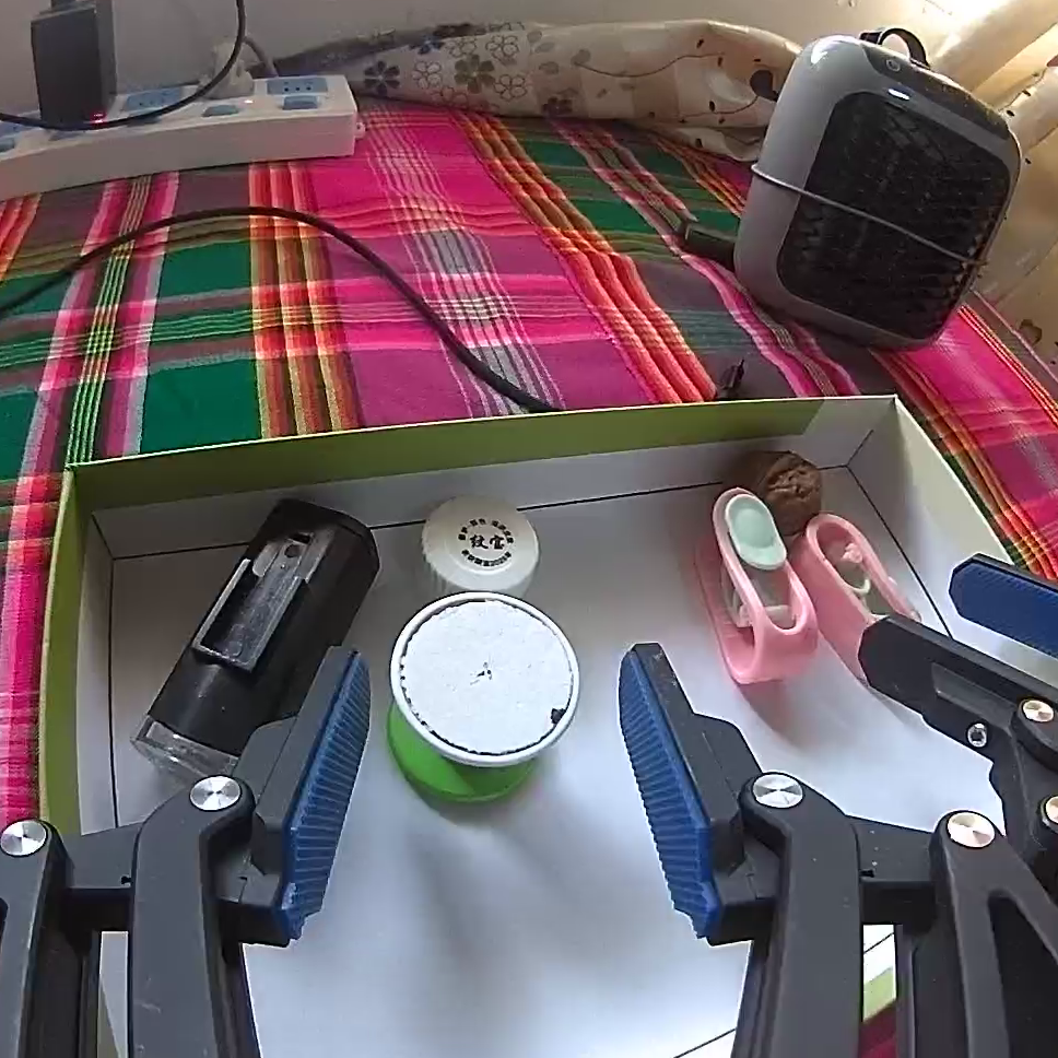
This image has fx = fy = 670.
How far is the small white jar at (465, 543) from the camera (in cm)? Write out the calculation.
Real span ≈ 2.7 cm
Edges: (421, 541), (538, 547)
Span in pixels = √((538 − 421)² + (547 − 541)²) = 117 px
Depth = focal length × real span ÷ span in pixels = 670 × 2.7 ÷ 117 = 15.5 cm
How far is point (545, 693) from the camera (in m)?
0.116
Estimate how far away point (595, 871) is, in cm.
12.5
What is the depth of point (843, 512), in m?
0.205
